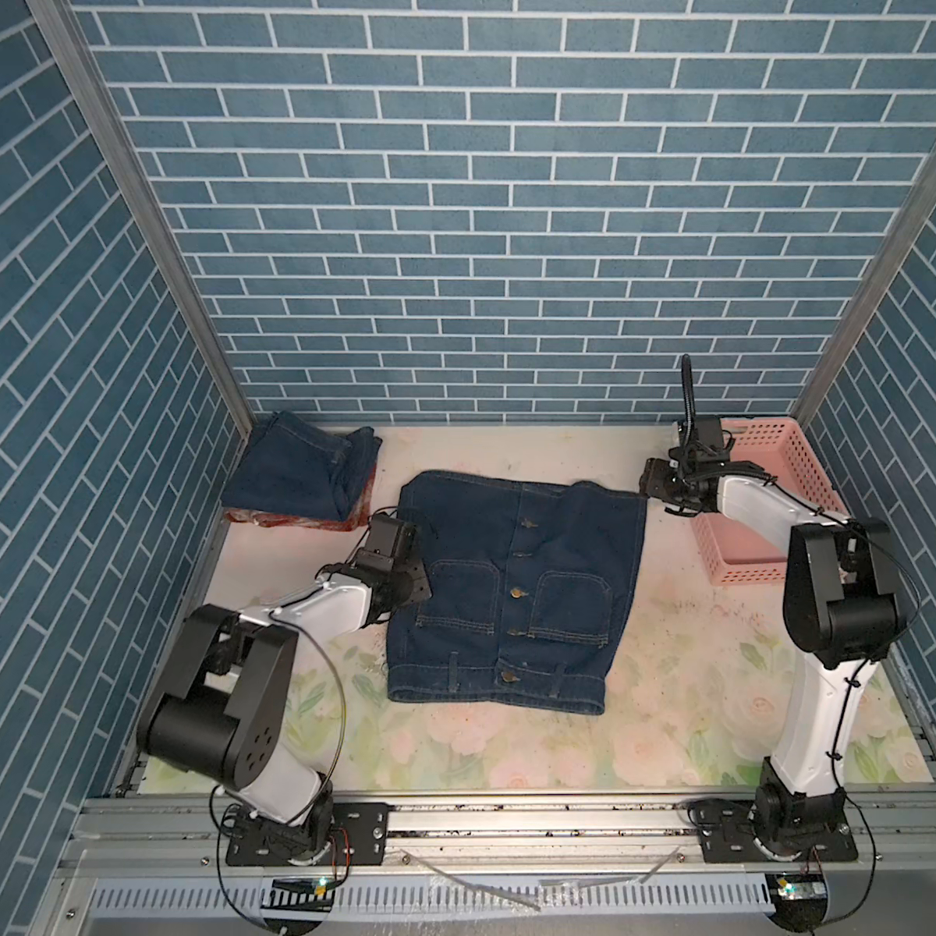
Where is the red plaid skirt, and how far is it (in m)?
(346, 524), 1.051 m
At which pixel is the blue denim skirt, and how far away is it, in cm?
(289, 466), 106.0 cm
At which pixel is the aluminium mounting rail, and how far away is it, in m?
(108, 838), 0.762 m
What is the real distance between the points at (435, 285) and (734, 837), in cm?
95.1
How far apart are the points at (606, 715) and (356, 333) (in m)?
0.804
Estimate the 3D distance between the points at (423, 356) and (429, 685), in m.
0.623
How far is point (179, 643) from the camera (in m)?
0.481
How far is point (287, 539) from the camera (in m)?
1.049
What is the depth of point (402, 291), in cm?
103.1
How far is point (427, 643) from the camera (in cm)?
91.9
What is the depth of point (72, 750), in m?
0.751
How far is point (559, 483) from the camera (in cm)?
112.9
